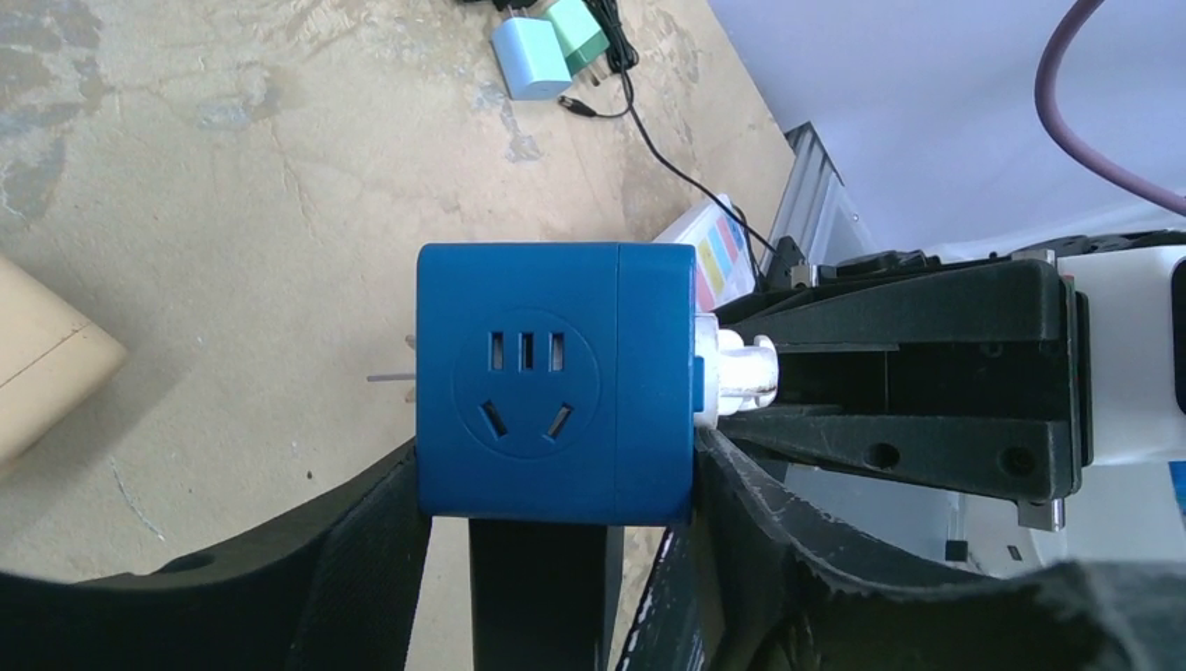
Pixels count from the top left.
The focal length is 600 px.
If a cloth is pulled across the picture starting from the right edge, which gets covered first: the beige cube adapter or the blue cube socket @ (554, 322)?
the blue cube socket
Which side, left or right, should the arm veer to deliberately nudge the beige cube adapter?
left
